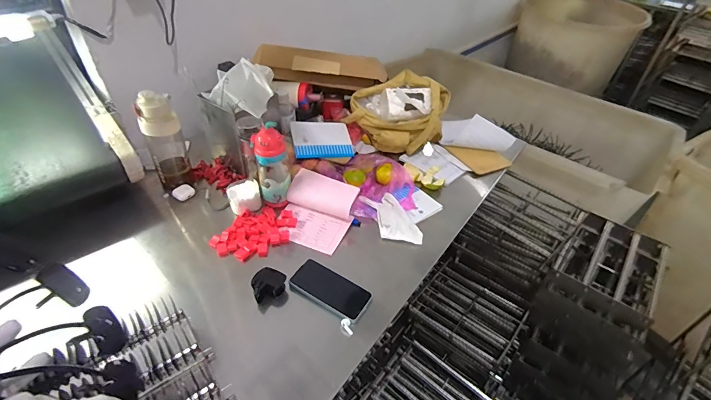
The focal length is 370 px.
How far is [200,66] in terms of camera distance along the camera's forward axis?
1085 millimetres

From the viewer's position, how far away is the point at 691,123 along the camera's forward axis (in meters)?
2.116

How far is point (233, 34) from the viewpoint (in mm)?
1105

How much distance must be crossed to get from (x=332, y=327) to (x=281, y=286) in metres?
0.341

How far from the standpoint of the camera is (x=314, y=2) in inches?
51.15

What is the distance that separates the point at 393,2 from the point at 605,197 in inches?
43.29

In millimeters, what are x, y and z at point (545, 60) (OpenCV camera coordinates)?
(1268, -934, 2470)

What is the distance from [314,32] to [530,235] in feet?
3.437

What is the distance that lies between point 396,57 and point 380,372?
1.407 metres

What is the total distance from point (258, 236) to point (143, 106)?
385 millimetres

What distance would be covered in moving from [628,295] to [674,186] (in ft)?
1.515

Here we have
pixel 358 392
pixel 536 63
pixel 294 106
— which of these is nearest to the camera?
pixel 294 106

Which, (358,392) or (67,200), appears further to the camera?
(358,392)

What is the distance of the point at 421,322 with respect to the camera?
50.03 inches

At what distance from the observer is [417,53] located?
1.907 metres

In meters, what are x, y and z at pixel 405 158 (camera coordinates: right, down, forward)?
(0.151, -0.127, 1.123)

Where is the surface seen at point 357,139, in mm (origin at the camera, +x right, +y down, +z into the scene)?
(5, -178, 1097)

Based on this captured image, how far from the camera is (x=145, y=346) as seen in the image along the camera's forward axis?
0.587 m

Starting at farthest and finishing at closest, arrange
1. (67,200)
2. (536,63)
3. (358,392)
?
(536,63), (358,392), (67,200)

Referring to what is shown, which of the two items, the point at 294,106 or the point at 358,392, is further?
the point at 358,392

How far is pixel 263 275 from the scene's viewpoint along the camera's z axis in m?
0.734

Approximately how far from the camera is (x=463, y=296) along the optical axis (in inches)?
51.09

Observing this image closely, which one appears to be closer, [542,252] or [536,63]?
[542,252]
